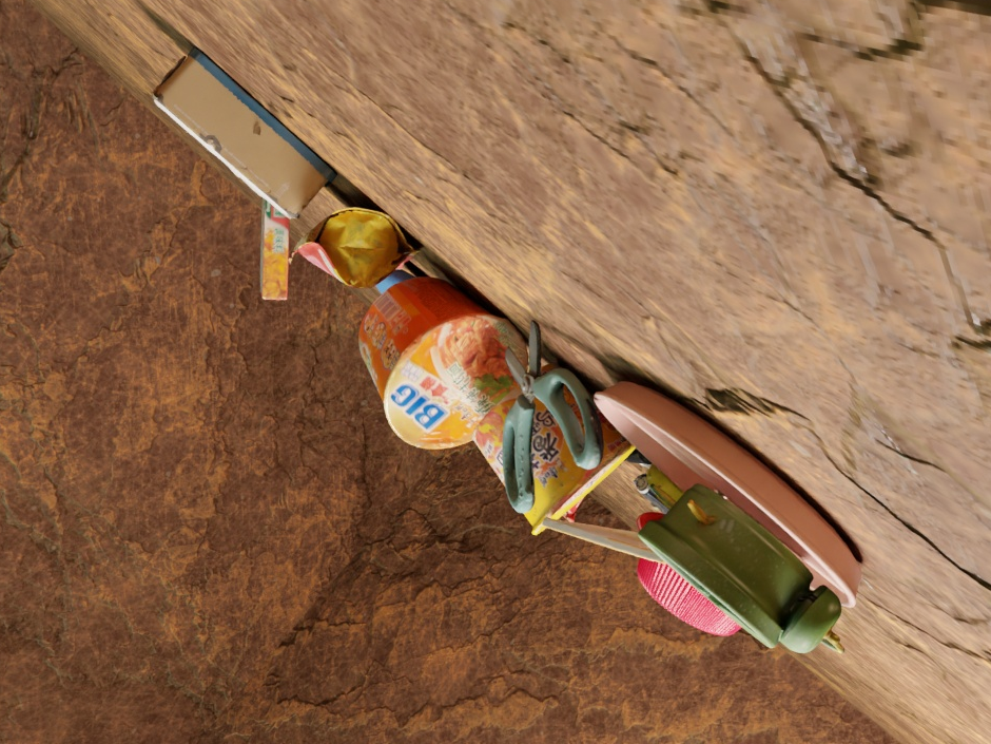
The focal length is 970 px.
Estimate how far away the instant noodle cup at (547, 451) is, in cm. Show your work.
Endpoints: (531, 532), (627, 441)
Physical size ≈ 12.4 cm
Size in pixels = sqrt((627 - 531)^2 + (532 - 441)^2) = 132 px
Distance from the camera = focal length * physical size / size in pixels = 970 * 12.4 / 132 = 91.1 cm
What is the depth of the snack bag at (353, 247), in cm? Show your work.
Endpoints: (330, 275), (390, 216)
Physical size ≈ 8.5 cm
Size in pixels = sqrt((390 - 330)^2 + (275 - 216)^2) = 84 px
Distance from the camera = focal length * physical size / size in pixels = 970 * 8.5 / 84 = 98.2 cm
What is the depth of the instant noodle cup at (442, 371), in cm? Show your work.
Endpoints: (439, 279), (439, 449)
Physical size ≈ 16.6 cm
Size in pixels = 449 - 279 = 170 px
Distance from the camera = focal length * physical size / size in pixels = 970 * 16.6 / 170 = 94.7 cm
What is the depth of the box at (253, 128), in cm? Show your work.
Endpoints: (170, 72), (311, 199)
Physical size ≈ 17.8 cm
Size in pixels = sqrt((311 - 170)^2 + (199 - 72)^2) = 190 px
Distance from the camera = focal length * physical size / size in pixels = 970 * 17.8 / 190 = 90.9 cm
